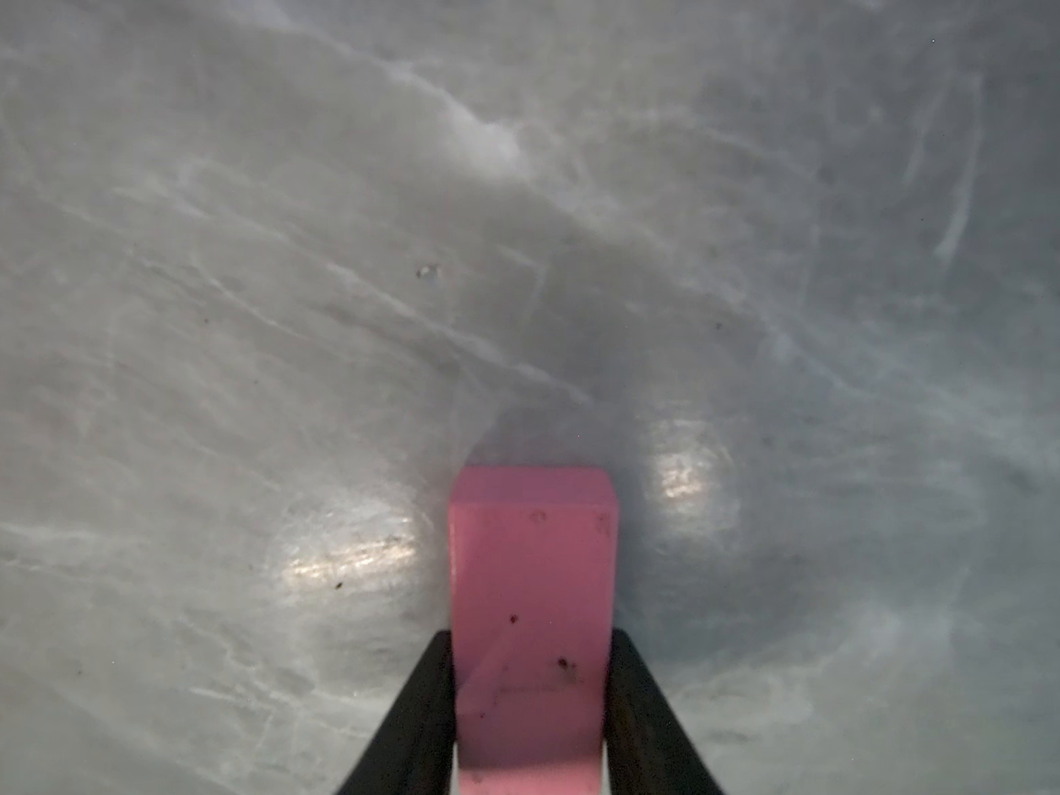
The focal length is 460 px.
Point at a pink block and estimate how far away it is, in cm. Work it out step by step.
Pixel: (533, 520)
Edges: (452, 632), (611, 634)
Size in the image = √((611 - 452)² + (634 - 632)²) = 159 px
Physical size ≈ 2.8 cm
Distance from the camera = focal length × physical size / size in the image = 460 × 2.8 / 159 = 8.1 cm
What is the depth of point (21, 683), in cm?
10.4
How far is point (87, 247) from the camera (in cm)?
8.0
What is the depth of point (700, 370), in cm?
8.5
